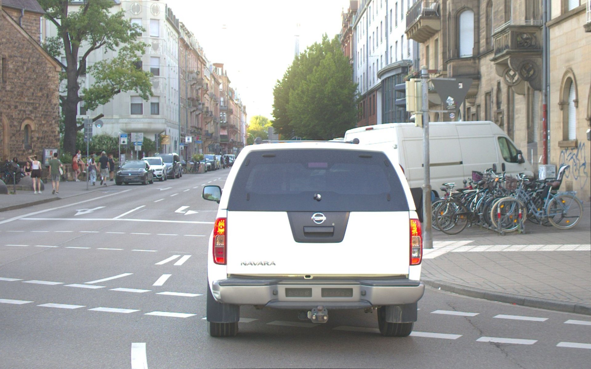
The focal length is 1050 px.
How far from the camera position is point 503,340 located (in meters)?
9.50

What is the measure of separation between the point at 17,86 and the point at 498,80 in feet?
96.9

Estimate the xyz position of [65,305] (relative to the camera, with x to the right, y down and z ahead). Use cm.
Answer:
(-251, 137, 1162)

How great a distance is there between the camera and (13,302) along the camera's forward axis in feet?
38.7

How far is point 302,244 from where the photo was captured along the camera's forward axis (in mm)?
8287

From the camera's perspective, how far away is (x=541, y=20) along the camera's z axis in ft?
115

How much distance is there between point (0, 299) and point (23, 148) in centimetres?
4963

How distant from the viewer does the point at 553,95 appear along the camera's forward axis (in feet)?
109

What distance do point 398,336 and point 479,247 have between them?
368 inches

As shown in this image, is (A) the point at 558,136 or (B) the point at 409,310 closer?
(B) the point at 409,310

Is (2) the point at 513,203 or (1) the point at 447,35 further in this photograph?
(1) the point at 447,35

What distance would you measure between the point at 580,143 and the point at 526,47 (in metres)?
4.79

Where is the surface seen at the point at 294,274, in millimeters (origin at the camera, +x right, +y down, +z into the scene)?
(10, 734, 8279)

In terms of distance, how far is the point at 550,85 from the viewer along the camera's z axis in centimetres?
3378

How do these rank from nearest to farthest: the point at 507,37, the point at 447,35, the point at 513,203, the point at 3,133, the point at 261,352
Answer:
the point at 261,352, the point at 513,203, the point at 507,37, the point at 447,35, the point at 3,133

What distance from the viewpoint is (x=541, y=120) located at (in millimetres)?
35828

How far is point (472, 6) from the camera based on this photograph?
4474 cm

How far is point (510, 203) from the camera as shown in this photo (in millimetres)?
21108

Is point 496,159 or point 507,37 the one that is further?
point 507,37

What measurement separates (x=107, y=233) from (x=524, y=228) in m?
8.83

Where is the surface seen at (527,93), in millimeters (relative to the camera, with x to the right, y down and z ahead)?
(8224, -3053, 37014)

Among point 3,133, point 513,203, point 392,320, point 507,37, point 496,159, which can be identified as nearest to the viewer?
point 392,320

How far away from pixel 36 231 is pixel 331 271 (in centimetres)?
1683
